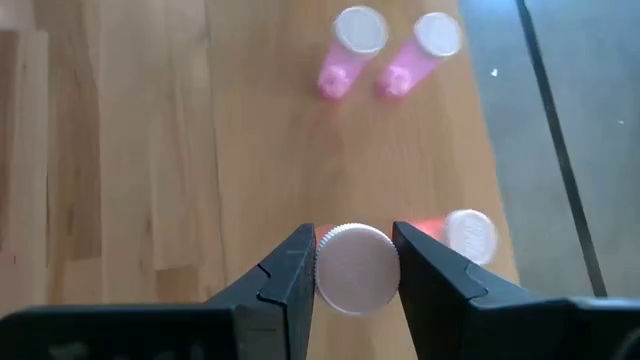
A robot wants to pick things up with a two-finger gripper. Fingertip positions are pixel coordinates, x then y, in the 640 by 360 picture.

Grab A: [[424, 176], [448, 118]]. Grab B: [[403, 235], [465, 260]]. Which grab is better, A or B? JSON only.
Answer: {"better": "B", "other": "misses"}

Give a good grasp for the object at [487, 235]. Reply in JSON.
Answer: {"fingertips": [[425, 268], [453, 201]]}

